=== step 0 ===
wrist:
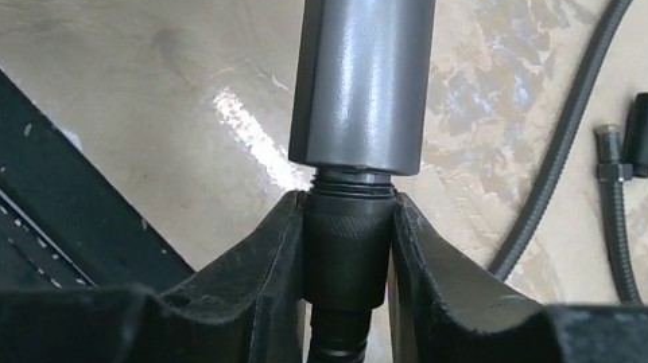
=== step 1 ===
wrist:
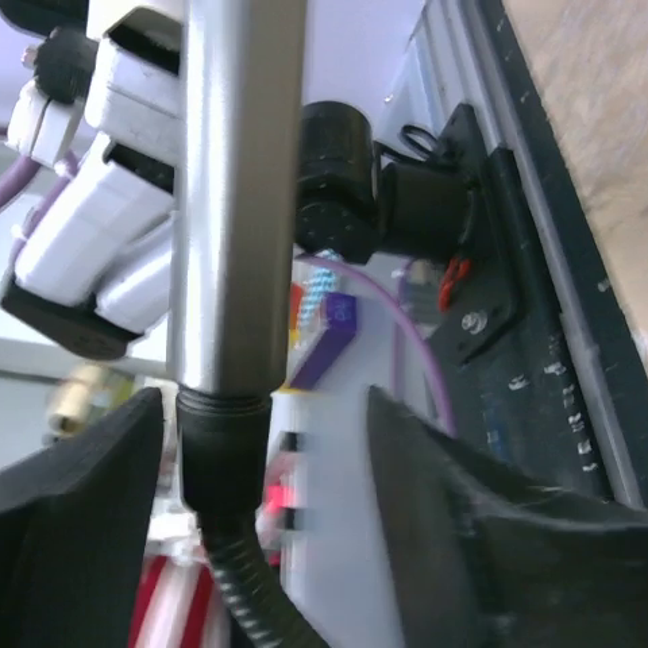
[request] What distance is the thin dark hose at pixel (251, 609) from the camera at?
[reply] In camera coordinates, the thin dark hose at pixel (251, 609) has a depth of 11.9 cm.
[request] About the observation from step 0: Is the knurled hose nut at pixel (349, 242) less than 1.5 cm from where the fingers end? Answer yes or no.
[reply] No.
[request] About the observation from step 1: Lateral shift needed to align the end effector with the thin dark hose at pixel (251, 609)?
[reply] The lateral move that lines the hand up with the thin dark hose at pixel (251, 609) is 0.2 cm left.
